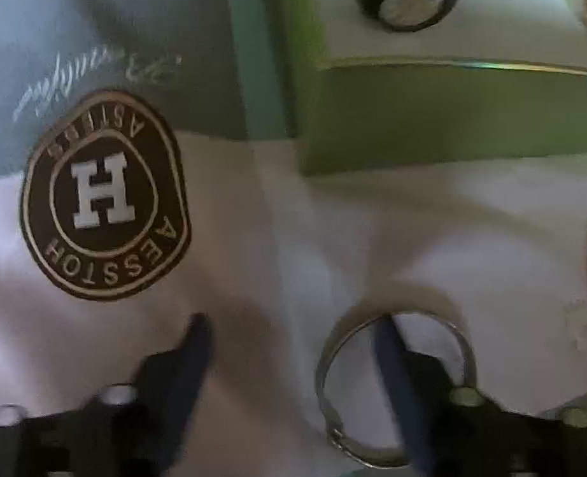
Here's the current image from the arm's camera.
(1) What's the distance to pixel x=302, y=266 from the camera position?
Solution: 13.4 centimetres.
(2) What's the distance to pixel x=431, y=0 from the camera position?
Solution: 13.4 centimetres.
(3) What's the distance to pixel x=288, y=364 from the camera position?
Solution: 12.9 centimetres.
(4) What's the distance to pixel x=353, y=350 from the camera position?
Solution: 13.1 centimetres.
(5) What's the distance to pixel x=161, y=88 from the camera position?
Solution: 14.3 centimetres.
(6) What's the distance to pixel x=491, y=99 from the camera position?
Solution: 8.7 centimetres.
